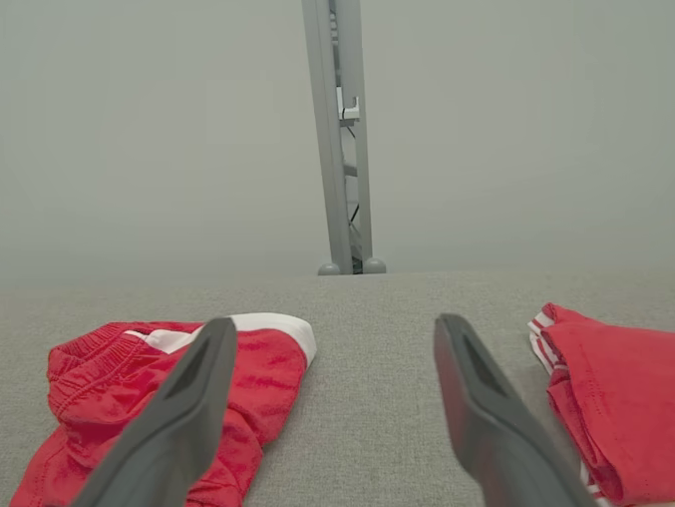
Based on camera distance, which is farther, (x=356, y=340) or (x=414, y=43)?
(x=414, y=43)

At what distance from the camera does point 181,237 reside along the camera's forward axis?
0.83 m

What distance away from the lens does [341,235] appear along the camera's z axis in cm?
83.0

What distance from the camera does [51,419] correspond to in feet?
1.13

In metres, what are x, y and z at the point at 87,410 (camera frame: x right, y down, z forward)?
(-0.145, 0.091, 0.276)

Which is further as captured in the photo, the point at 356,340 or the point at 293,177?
the point at 293,177

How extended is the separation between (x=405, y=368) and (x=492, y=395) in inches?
11.46

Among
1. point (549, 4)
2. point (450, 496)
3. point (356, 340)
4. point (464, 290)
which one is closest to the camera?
point (450, 496)

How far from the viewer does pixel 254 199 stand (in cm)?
80.2

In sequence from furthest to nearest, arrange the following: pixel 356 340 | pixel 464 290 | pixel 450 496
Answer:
pixel 464 290 > pixel 356 340 > pixel 450 496

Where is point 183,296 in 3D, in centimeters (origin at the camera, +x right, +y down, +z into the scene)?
(-16.3, 4.6, 51.6)

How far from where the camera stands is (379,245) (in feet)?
2.75

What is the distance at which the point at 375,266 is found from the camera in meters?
0.85

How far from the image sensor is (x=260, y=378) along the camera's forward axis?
0.31m

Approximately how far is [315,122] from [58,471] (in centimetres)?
58.4

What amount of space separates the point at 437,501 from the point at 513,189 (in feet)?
1.98

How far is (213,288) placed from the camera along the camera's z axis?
20.69 inches

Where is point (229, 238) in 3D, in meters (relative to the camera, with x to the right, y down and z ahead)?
(-0.182, -0.026, 0.831)

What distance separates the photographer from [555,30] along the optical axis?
2.218 ft

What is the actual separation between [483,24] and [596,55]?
0.531ft

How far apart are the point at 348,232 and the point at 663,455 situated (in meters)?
0.62

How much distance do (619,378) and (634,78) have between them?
572 millimetres

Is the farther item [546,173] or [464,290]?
[546,173]
